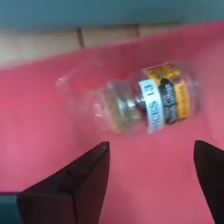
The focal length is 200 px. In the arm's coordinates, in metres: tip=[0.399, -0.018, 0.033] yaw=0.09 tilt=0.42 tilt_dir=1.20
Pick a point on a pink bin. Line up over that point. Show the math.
Pink bin: pixel (9, 143)
Going straight down, the gripper lands at: (136, 140)
Gap right in the image ≈ -0.089 m
Gap up in the image ≈ 0.000 m
Image right, in the arm's axes = (cos(yaw), sin(yaw)) = (cos(0.09), sin(0.09)) = (0.996, 0.090)
Image up, in the arm's axes = (-sin(yaw), cos(yaw)) = (-0.090, 0.996)
Move = gap right × image right + gap up × image up = -0.089 × (0.996, 0.090) + 0.000 × (-0.090, 0.996) = (-0.089, -0.008) m
Target = tip + move = (0.399, -0.018) + (-0.089, -0.008) = (0.310, -0.026) m
Length of the move = √((-0.089)² + (-0.008)²) = 0.089 m
Lined up before the move (within 0.02 m)? 0.089 ≥ 0.02, so no
